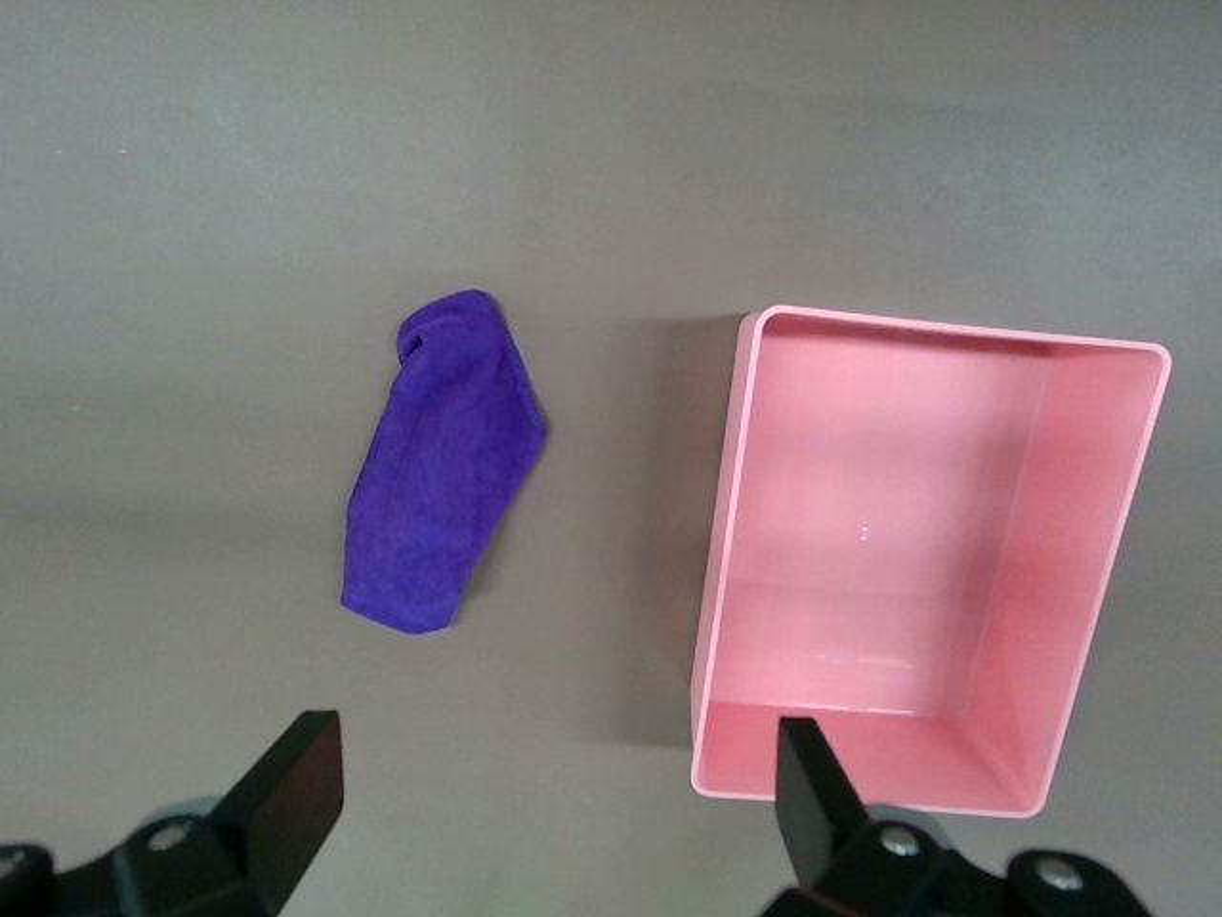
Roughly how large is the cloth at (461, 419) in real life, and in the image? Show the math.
Actual size: about 24.7 cm
Edge pixels: (400, 631), (495, 305)
Size in the image = sqrt((495 - 400)^2 + (631 - 305)^2) = 340 px
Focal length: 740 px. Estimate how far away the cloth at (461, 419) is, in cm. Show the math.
Distance = focal length * actual size / size in the image = 740 * 24.7 / 340 = 53.8 cm
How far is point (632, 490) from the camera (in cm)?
53.7
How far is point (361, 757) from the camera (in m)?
0.594
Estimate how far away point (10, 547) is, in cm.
54.5
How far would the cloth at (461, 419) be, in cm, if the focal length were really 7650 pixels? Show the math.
Distance = focal length * actual size / size in the image = 7650 * 24.7 / 340 = 555.8 cm
